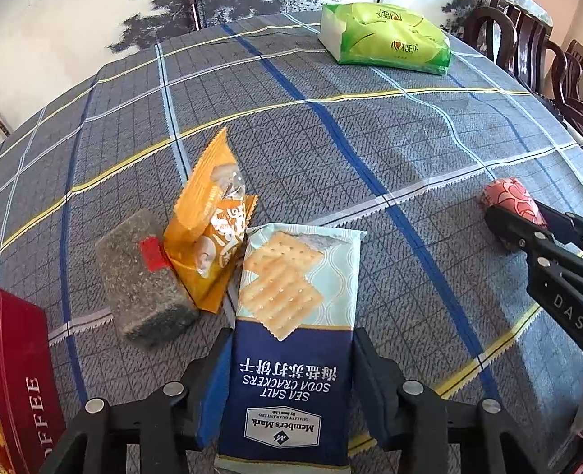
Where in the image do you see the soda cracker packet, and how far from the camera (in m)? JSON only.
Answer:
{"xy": [291, 355], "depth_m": 0.103}

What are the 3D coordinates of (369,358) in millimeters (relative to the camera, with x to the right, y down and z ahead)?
(28, 43, 90)

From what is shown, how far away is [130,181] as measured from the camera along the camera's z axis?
0.562 ft

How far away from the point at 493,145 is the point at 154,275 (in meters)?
0.28

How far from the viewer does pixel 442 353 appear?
0.12m

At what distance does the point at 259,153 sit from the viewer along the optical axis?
0.18m

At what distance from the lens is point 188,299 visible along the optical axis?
110 millimetres

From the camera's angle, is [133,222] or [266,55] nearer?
[133,222]

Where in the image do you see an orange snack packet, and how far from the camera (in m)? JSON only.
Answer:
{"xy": [210, 225], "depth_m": 0.117}

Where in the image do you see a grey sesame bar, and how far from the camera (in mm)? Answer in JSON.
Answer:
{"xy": [138, 279], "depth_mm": 110}

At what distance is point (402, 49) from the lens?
0.22 meters

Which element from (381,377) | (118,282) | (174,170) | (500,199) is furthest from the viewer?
(174,170)

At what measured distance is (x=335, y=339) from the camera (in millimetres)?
106

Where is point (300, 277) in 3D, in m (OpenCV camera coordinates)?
(0.004, 0.017, 0.119)

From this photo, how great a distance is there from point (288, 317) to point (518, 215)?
0.15m

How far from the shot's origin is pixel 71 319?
0.12m

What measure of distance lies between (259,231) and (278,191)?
4.0cm

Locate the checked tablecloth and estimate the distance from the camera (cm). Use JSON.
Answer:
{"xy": [386, 139], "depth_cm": 18.8}

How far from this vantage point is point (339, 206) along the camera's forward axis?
0.518ft

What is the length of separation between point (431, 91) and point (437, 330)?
237mm

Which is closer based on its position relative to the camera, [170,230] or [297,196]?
[170,230]
